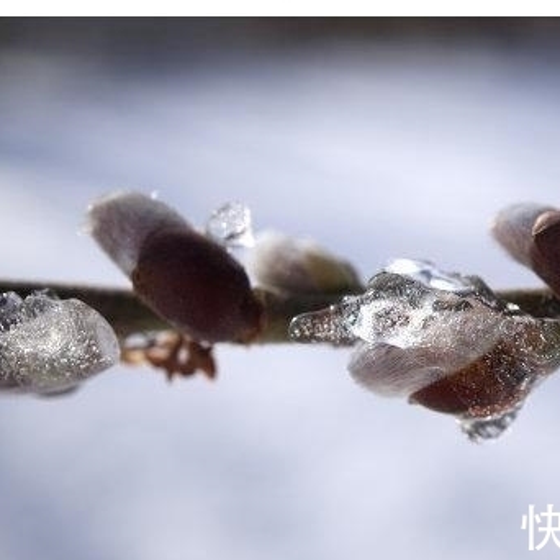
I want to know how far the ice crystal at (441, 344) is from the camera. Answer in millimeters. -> 107 mm.
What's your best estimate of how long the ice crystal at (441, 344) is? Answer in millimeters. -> 18 mm.
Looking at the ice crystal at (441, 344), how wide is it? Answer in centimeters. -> 0.9 cm.
